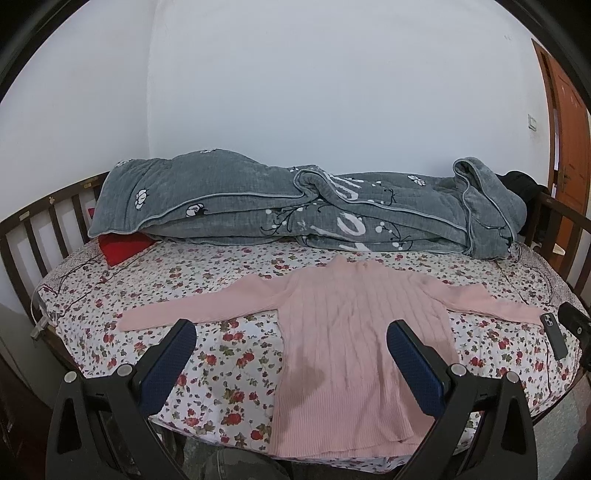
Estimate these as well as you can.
**Any idea how far the spot at (x=276, y=145) is from the spot at (x=119, y=201) in inches?**
27.9 in

**In this picture, how far from the camera is the spot at (x=343, y=168) in inches?**
37.3 in

**What's the z-distance of the spot at (x=318, y=396) from the camera in inches?**
11.8 in

**Does the camera see the spot at (x=119, y=201) at a greater distance than the spot at (x=383, y=154)? Write 1 for yes and 0 for no.**
0

